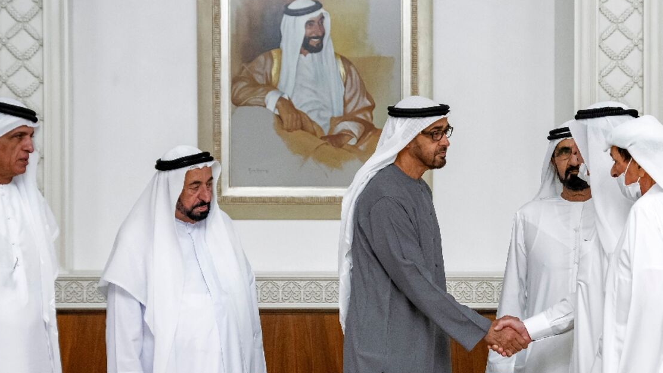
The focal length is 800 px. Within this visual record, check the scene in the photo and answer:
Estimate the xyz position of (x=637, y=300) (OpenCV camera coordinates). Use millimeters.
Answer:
(996, 370, 2596)

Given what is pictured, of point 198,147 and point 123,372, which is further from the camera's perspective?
point 198,147

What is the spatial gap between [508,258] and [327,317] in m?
1.83

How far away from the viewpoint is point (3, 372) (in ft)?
11.3

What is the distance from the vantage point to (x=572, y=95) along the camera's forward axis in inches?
201

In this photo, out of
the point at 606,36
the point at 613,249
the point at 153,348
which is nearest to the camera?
the point at 613,249

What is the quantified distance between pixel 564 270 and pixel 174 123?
296 cm

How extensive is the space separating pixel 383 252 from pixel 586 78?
8.18 ft

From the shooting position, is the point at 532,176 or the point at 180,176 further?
the point at 532,176

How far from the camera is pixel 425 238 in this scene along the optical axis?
329 centimetres

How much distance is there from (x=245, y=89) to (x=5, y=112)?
206cm

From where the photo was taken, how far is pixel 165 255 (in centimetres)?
366

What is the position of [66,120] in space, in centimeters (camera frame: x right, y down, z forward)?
(-175, -44, 528)

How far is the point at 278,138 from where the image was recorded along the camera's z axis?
551 cm

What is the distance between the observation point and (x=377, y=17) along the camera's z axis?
5.51 meters

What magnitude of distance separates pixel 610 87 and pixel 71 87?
3.52m

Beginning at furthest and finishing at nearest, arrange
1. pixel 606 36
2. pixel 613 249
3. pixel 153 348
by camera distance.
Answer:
1. pixel 606 36
2. pixel 153 348
3. pixel 613 249

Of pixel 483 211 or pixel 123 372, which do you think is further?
pixel 483 211

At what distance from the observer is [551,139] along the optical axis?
3986 millimetres

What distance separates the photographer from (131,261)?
366cm

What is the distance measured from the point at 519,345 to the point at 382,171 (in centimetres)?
94

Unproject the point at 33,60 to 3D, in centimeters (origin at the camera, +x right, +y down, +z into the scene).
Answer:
(-193, -82, 518)

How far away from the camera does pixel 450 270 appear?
5483 mm
